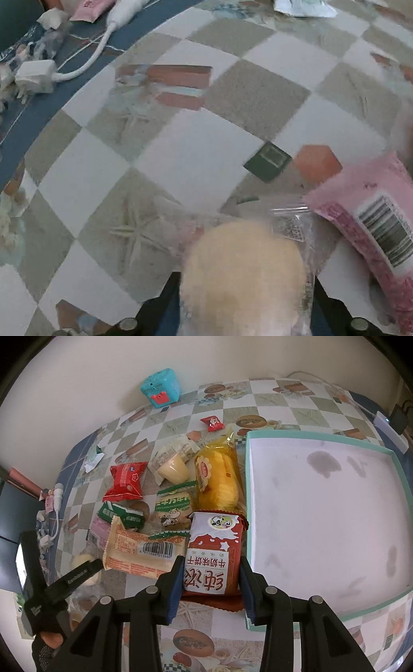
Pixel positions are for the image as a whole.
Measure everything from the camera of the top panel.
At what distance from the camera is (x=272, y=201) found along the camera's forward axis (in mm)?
132

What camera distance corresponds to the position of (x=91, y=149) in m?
0.170

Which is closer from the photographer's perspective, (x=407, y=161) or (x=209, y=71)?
(x=407, y=161)

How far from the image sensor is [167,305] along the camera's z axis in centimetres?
8.3

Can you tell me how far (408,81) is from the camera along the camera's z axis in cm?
16.5

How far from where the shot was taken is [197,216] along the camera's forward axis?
0.135m

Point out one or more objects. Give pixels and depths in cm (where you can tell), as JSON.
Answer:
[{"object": "checkered tablecloth", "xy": [171, 109], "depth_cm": 17.4}, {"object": "clear wrapper", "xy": [243, 279]}]

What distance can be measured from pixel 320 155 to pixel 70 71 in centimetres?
26.3

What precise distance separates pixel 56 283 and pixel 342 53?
0.298m

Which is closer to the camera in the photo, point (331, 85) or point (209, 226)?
point (209, 226)

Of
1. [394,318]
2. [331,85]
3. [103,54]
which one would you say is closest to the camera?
[394,318]

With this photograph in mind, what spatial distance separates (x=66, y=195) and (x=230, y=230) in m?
0.126

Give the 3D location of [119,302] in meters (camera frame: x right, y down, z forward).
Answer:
(-0.053, 0.074, 0.118)

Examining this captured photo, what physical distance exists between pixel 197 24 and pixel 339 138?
18.5 centimetres

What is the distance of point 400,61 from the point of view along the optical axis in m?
0.180

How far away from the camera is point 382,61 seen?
0.180 meters

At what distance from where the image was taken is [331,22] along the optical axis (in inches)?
8.42

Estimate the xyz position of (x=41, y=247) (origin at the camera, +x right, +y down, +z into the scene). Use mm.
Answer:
(-124, 49, 142)
